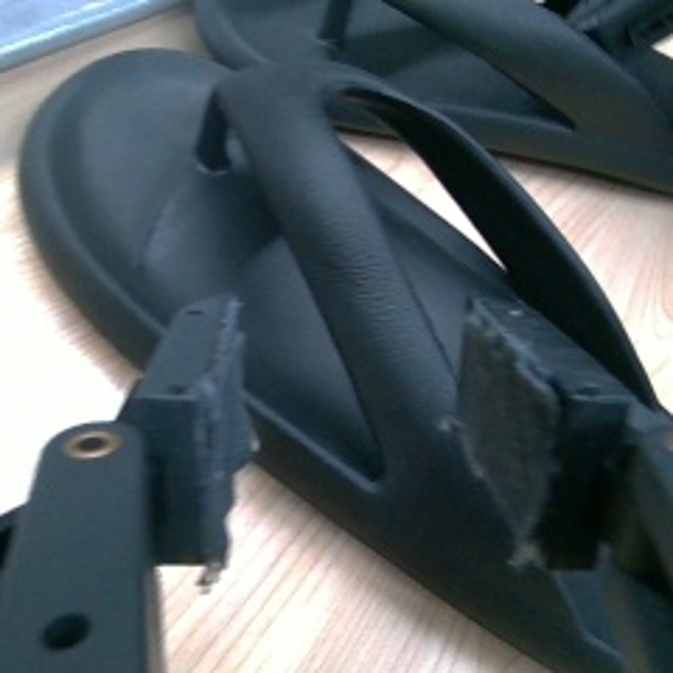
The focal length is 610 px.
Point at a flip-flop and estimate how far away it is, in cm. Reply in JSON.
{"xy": [197, 189], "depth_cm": 20.2}
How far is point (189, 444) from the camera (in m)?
0.076
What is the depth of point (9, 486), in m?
0.157
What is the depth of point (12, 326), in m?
0.178
